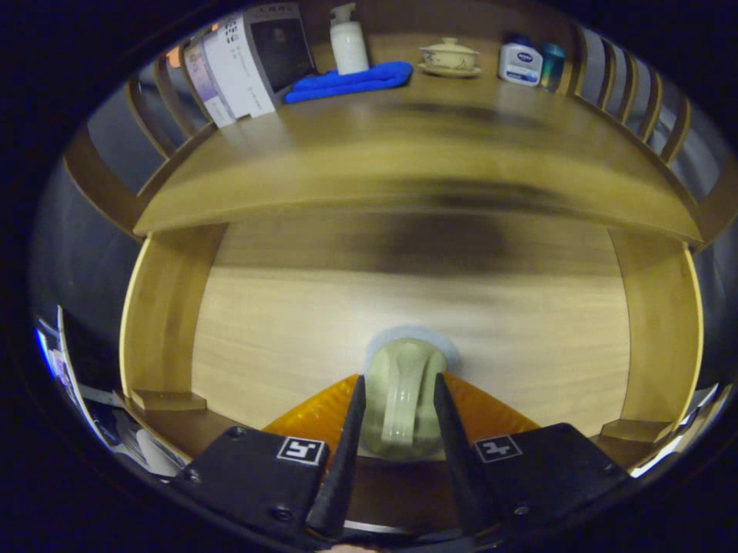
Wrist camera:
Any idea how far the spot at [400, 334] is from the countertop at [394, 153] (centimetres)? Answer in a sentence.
The countertop at [394, 153] lies at a distance from the spot at [400, 334] of about 14.8 centimeters.
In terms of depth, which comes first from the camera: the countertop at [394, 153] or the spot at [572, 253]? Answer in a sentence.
When the countertop at [394, 153] and the spot at [572, 253] are compared by distance to the camera, the closer is the countertop at [394, 153].
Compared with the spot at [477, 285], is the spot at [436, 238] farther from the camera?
yes
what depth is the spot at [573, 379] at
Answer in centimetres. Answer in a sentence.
Along the camera's viewing axis, the spot at [573, 379] is 13.5 centimeters out.
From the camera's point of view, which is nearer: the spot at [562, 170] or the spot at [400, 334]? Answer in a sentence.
Comparing how far the spot at [562, 170] and the spot at [400, 334] are from the camera, the nearer is the spot at [562, 170].
